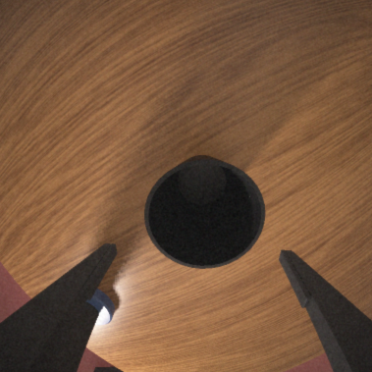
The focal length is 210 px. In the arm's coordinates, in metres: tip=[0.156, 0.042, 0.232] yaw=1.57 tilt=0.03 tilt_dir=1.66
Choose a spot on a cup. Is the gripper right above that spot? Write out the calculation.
Cup: at (204, 213)
Going straight down, the gripper lands at: (197, 173)
Offset right in the image ≈ 0.009 m
Offset up in the image ≈ -0.037 m
Image right, in the arm's axes = (cos(yaw), sin(yaw)) = (cos(1.57), sin(1.57)) = (0.001, 1.000)
Image up, in the arm's axes = (-sin(yaw), cos(yaw)) = (-1.000, 0.001)
Move = offset right × image right + offset up × image up = 0.009 × (0.001, 1.000) + (-0.037) × (-1.000, 0.001) = (0.037, 0.009) m
Goal = tip + move = (0.156, 0.042) + (0.037, 0.009) = (0.193, 0.051) m
Length of the move = √(0.037² + 0.009²) = 0.038 m
Lined up (within 0.02 m)? 0.038 ≥ 0.02, so no
